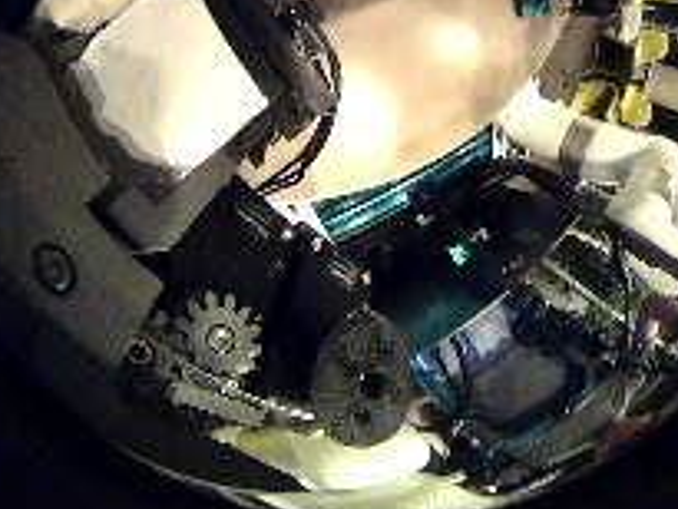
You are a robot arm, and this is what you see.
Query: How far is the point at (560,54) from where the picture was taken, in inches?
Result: 41.3
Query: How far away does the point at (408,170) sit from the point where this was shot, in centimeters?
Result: 26.6
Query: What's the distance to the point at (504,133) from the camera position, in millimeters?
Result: 360
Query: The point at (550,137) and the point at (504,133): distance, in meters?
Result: 0.094
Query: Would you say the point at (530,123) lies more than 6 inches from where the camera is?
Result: Yes.
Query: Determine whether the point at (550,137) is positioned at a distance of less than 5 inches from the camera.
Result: No.
